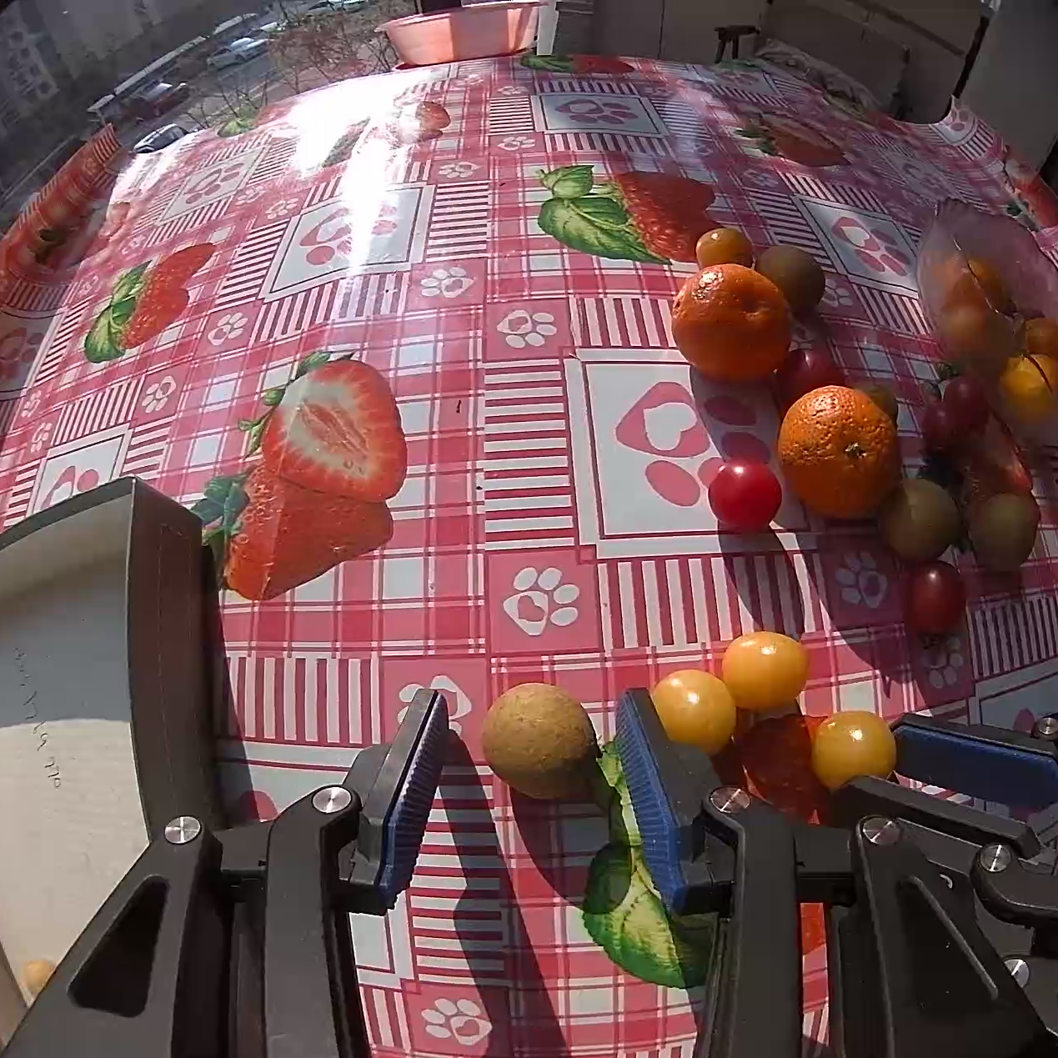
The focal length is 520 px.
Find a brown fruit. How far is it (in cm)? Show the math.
Position in the image: (539, 741)
Edges: (481, 740), (595, 740)
Size in pixels = 595 - 481 = 114 px
Actual size ≈ 2.5 cm
Depth = focal length × actual size / size in pixels = 520 × 2.5 / 114 = 11.4 cm
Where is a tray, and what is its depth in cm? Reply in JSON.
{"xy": [172, 634], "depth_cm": 11.8}
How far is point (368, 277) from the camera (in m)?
0.17
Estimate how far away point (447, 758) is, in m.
0.12
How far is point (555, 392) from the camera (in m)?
0.15
